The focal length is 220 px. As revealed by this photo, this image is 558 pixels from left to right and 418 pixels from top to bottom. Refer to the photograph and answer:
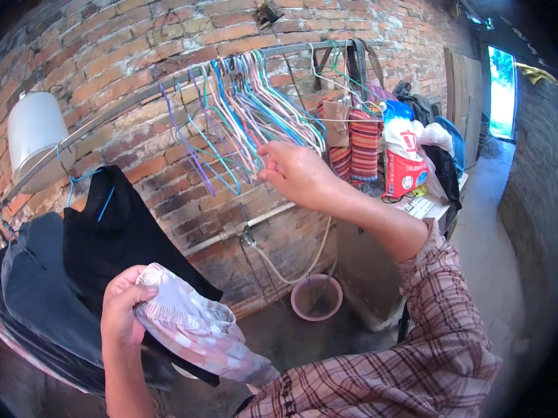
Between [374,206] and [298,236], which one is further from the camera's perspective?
[298,236]

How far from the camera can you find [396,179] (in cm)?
81.2

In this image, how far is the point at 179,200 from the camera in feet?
2.644

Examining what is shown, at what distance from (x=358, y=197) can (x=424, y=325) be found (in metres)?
0.210

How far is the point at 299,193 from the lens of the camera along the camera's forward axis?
0.923ft

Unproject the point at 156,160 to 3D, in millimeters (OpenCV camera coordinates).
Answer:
(-450, -175, 688)

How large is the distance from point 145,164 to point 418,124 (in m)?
1.245

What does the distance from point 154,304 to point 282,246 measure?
1055mm

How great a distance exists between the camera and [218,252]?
3.428ft

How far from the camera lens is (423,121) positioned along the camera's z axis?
43.20 inches

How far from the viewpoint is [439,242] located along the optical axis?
0.279 m

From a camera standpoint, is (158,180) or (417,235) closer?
(417,235)

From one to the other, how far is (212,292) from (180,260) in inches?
11.78

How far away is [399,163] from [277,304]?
1.211m

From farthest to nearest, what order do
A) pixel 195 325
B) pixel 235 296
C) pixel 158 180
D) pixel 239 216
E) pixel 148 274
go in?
1. pixel 235 296
2. pixel 239 216
3. pixel 158 180
4. pixel 195 325
5. pixel 148 274

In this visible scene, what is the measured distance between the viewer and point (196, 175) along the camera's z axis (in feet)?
2.628

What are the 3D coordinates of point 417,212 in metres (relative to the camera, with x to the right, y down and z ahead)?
(0.574, 0.022, 0.757)

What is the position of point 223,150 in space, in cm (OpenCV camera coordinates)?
(-20.9, -22.3, 77.7)

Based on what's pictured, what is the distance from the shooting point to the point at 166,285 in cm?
23.5

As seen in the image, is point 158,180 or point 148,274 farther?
point 158,180

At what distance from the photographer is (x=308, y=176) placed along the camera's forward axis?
27.3cm

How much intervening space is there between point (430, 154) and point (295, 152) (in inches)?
32.70

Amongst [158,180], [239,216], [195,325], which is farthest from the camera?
[239,216]
